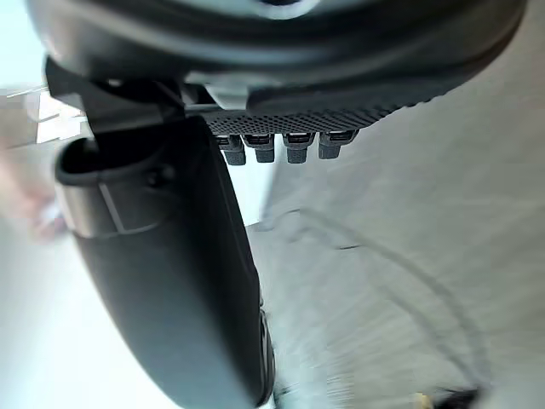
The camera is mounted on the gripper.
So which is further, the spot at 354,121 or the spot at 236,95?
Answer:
spot at 354,121
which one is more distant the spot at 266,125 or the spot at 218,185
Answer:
spot at 266,125
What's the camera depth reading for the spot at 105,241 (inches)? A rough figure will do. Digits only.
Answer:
2
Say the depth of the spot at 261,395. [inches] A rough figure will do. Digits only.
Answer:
4
